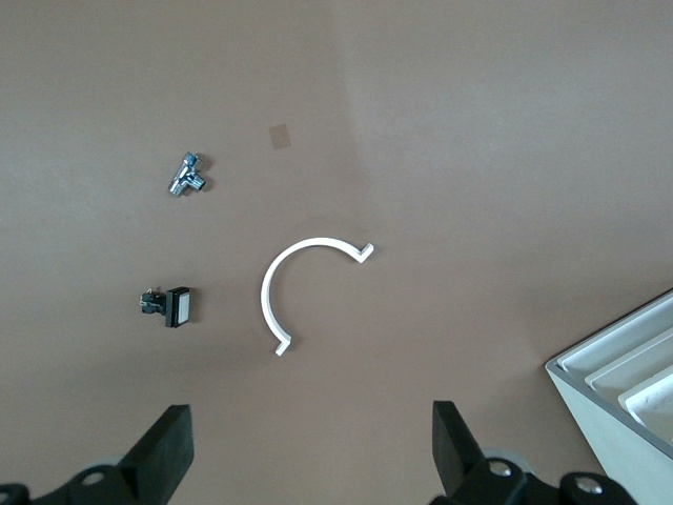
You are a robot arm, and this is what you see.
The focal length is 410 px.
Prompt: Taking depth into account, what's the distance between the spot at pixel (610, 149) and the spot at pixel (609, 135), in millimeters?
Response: 20

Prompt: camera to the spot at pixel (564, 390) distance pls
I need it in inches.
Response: 22.2

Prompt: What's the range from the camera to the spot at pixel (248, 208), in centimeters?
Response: 55.2

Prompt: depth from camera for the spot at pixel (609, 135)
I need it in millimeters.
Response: 553

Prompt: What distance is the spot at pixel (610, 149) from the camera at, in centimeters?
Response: 55.5

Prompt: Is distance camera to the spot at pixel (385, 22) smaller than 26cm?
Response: No.

